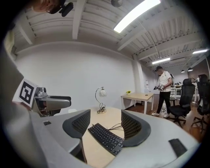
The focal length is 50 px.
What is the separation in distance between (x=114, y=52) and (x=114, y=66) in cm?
64.7

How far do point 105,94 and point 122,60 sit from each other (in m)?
2.065

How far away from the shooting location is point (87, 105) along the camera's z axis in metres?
1.302

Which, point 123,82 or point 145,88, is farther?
point 145,88

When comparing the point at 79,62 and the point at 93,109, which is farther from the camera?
the point at 79,62

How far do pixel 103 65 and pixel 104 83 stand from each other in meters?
0.617

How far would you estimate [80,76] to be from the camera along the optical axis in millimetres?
1255

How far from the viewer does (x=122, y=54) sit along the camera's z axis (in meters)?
2.044

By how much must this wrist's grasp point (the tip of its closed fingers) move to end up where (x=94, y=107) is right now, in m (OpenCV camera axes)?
(-0.219, 0.429, 0.866)

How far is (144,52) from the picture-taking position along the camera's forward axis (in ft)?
7.014

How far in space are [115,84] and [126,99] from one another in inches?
38.91

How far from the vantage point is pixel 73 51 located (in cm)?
114.4

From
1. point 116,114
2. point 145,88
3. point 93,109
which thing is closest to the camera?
point 116,114

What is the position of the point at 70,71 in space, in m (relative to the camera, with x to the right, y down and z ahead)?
(-0.915, -0.326, 1.119)

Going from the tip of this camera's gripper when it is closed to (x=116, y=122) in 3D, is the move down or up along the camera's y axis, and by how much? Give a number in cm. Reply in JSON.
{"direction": "down", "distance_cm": 38.3}

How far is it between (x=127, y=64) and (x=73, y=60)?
7.745 feet

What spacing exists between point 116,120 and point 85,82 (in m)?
1.158

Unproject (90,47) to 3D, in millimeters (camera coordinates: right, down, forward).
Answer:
(-498, -1245, 1420)

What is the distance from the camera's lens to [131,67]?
2531 millimetres

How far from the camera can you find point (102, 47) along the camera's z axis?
156.8 cm

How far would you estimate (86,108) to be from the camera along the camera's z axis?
1279 millimetres

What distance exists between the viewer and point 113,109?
0.826 meters

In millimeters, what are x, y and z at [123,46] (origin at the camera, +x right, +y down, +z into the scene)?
(741, -1507, 1653)

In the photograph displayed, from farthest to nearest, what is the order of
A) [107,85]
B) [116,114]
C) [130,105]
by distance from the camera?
[130,105], [107,85], [116,114]

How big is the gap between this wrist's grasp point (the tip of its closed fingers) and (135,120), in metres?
0.070

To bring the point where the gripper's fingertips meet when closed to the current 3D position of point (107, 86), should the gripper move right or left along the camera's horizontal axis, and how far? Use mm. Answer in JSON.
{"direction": "right", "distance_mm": 86}
